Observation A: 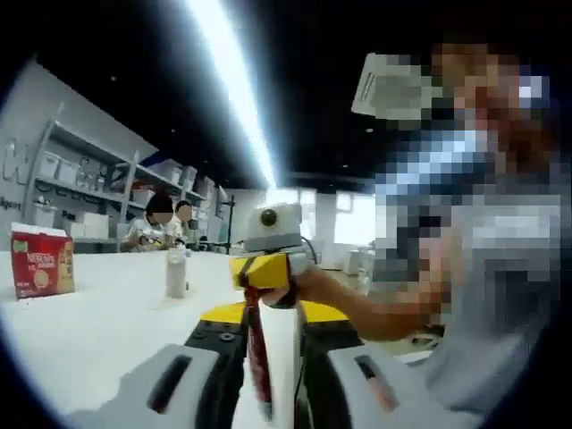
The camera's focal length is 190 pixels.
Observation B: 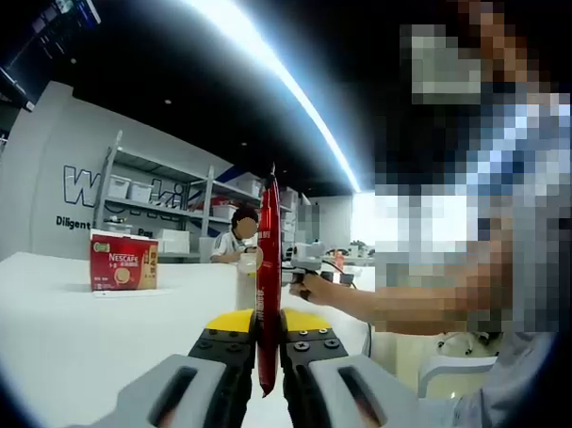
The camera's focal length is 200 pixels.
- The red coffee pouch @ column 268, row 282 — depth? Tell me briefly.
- Approximately 0.3 feet.
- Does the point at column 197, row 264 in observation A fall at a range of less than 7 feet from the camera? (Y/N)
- Y
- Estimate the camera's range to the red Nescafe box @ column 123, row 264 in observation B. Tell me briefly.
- Roughly 1.5 feet from the viewpoint.
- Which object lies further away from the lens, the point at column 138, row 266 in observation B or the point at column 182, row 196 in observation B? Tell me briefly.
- The more distant is the point at column 182, row 196 in observation B.
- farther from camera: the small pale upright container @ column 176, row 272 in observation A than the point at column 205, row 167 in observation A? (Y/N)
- N
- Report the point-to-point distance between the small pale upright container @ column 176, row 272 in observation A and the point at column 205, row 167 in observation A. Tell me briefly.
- Around 15.0 feet, point to point.
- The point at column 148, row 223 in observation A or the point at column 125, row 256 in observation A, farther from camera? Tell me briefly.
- The point at column 148, row 223 in observation A is more distant.
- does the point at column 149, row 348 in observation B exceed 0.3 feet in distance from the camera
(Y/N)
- Y
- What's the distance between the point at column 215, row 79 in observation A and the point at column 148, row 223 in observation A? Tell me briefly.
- They're about 5.9 feet apart.
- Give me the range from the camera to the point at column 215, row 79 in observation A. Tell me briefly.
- About 5.7 feet from the camera.
